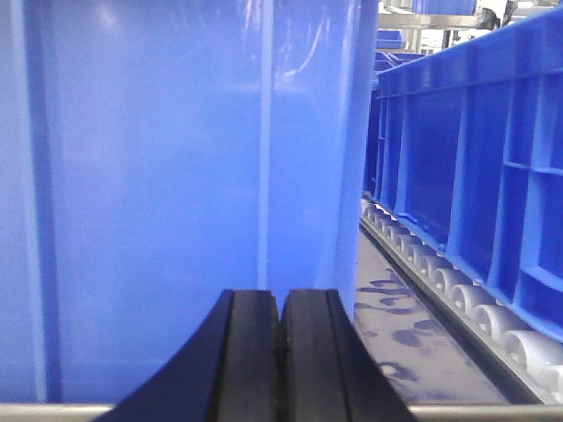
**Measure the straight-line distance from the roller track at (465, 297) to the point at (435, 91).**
0.178 metres

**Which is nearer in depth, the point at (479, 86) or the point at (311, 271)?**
The point at (311, 271)

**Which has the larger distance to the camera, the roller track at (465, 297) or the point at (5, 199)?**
The roller track at (465, 297)

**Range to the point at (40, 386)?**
0.192 metres

